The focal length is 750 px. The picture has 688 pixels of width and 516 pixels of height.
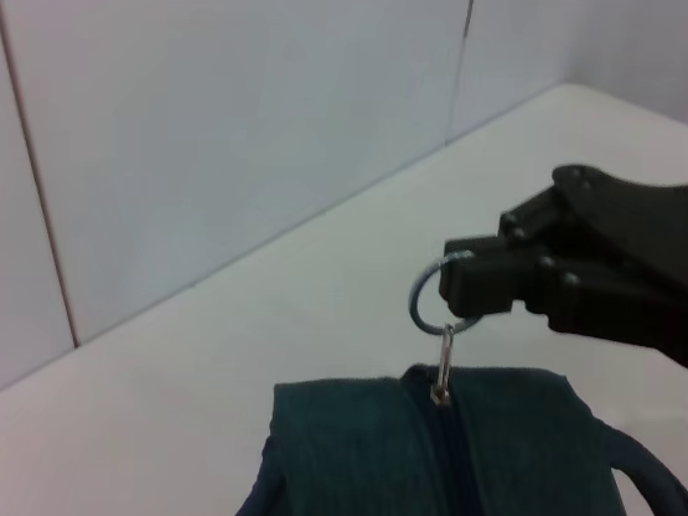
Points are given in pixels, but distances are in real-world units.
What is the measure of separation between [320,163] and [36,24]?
25.7 cm

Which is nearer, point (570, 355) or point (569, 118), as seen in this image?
point (570, 355)

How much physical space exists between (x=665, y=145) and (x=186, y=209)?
0.480 metres

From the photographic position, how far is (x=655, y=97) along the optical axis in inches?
42.00

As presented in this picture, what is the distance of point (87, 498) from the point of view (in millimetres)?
401

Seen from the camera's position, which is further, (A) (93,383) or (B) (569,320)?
(A) (93,383)

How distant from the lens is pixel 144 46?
1.332 ft

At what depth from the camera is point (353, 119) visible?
57.9 centimetres

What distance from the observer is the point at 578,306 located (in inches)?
9.51

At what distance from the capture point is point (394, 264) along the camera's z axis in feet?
1.871

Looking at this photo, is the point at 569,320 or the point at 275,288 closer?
the point at 569,320

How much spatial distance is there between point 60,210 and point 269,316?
0.161 meters

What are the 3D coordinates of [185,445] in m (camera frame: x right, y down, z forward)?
(-0.091, 0.108, 0.432)

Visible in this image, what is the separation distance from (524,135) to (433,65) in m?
0.153

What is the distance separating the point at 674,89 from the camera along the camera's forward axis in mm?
1109

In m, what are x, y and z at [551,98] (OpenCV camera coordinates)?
(0.213, -0.165, 0.794)

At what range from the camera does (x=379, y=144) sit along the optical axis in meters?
0.624
